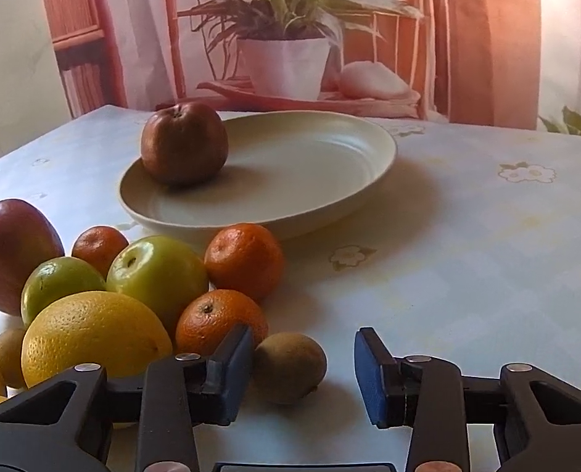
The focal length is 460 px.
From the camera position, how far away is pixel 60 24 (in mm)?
725

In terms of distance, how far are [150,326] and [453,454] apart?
0.400 feet

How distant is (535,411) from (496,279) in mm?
157

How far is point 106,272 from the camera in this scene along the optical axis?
9.25 inches

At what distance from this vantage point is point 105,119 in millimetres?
580

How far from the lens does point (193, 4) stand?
595mm

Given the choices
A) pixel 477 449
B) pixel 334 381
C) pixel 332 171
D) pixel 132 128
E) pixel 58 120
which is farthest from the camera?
pixel 58 120

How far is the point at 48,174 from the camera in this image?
43.1 centimetres

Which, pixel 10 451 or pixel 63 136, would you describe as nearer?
pixel 10 451

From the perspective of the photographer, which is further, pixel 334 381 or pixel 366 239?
pixel 366 239

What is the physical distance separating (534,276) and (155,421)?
202 mm

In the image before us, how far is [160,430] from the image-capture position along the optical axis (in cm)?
6.9

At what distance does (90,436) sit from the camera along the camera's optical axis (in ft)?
0.23

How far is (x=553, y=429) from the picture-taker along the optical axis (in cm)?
6.2

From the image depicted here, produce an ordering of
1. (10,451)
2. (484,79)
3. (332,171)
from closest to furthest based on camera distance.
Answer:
(10,451)
(332,171)
(484,79)

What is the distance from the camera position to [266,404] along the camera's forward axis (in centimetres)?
17.2

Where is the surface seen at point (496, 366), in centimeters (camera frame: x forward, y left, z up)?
(16.8, -8.3, -5.3)

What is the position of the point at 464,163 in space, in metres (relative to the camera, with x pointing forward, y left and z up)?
(0.330, -0.132, 0.055)

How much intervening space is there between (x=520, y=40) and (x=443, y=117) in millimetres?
137

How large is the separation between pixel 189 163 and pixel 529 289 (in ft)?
0.78

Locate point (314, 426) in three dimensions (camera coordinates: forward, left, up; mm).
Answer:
(159, -8, -70)

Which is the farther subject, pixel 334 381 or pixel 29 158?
pixel 29 158

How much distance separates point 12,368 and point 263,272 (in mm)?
127
